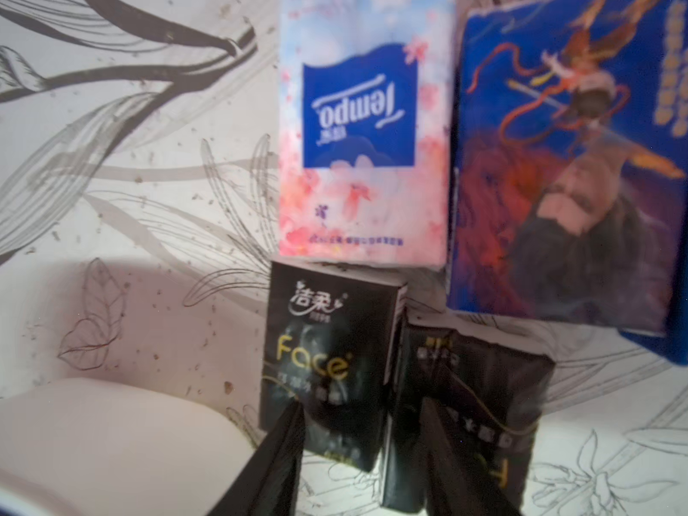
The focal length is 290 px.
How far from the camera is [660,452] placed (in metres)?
0.089

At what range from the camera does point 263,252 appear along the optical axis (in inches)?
5.06

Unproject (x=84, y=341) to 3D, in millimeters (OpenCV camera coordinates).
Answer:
(-142, 43, 170)

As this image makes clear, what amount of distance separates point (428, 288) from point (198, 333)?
110 mm

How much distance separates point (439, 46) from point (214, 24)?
0.335ft

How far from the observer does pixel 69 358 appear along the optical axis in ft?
0.573

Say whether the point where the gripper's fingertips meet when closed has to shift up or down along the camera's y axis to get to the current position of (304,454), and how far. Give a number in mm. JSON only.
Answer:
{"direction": "down", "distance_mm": 33}

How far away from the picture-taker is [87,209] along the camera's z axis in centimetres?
15.8

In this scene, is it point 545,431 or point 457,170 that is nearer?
point 457,170

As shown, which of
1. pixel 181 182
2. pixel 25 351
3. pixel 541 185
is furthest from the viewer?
pixel 25 351

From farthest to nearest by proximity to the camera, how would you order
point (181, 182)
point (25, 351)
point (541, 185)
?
1. point (25, 351)
2. point (181, 182)
3. point (541, 185)

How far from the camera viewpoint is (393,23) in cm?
7.5

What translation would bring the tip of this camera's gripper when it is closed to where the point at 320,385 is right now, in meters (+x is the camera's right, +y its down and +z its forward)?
(-0.015, -0.009, 0.004)

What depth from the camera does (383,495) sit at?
0.334ft

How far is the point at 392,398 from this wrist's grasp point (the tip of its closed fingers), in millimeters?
11

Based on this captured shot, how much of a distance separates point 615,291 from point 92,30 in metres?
0.228

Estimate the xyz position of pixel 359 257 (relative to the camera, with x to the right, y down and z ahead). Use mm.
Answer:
(5, 0, 86)

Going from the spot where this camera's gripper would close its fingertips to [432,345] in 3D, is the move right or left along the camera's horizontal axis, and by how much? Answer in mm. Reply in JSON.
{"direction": "right", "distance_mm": 20}

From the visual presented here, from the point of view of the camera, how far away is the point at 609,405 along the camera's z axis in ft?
0.302

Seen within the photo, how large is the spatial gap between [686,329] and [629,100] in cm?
5.2

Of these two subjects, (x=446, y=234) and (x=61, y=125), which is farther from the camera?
(x=61, y=125)

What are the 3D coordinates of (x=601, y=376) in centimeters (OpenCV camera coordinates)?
(8.7, 3.7, 9.2)

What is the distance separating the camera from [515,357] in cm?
8.1

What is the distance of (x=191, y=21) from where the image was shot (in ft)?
0.417

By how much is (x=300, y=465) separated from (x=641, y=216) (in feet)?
0.369

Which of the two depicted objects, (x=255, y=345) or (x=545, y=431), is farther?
(x=255, y=345)

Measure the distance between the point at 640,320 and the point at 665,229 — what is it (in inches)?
0.82
